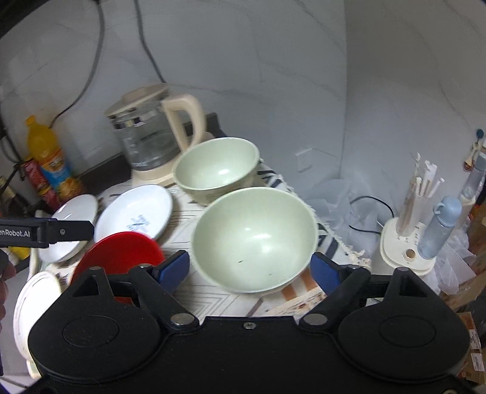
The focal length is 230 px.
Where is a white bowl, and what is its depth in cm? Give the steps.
Location: (255, 238)
Edges: (254, 187), (254, 292)
Apparent size = 292 - 187 = 105 px
Actual size ≈ 14.1 cm
Distance from the camera = focal length × actual size / apparent size = 230 × 14.1 / 105 = 30.9 cm
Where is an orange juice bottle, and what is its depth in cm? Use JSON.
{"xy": [66, 189], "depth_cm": 44.1}
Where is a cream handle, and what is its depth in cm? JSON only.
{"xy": [188, 103], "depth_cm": 37.7}
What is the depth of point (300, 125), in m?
0.795
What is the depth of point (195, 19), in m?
0.425
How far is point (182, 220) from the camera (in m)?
0.389
